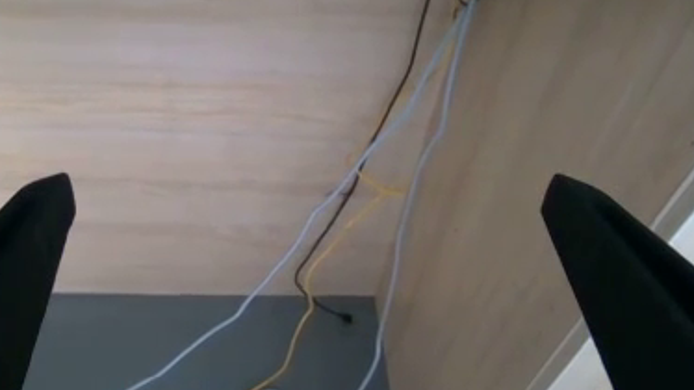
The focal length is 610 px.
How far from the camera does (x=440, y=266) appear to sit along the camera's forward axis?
3.106ft

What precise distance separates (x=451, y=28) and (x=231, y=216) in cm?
49.1

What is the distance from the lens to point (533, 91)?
0.70m

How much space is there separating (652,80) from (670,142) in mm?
56

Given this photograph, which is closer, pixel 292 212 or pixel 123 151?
pixel 123 151

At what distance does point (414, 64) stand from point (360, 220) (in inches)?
12.79

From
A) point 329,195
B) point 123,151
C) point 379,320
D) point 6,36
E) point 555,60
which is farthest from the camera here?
point 379,320

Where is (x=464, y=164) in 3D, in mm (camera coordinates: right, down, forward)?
(157, -37, 873)

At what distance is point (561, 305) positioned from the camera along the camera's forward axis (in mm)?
633

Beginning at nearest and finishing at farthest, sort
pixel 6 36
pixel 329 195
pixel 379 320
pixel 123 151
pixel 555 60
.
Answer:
pixel 555 60
pixel 6 36
pixel 123 151
pixel 329 195
pixel 379 320

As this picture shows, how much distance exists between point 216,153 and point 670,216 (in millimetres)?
692

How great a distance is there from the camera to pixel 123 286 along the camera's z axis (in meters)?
1.21

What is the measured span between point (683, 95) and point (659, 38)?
0.194 feet

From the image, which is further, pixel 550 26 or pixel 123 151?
pixel 123 151

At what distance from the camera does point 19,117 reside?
908mm

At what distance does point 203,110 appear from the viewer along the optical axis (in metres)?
0.95

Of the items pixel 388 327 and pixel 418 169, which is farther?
pixel 388 327

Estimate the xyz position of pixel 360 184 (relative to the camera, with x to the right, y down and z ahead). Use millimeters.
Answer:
(22, -12, 1083)

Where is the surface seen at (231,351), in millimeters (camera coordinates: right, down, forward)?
(-221, 304, 1164)

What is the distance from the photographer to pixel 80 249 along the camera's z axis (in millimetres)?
1124

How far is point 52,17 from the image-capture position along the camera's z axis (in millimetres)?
813

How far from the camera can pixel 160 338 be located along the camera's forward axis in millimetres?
1156
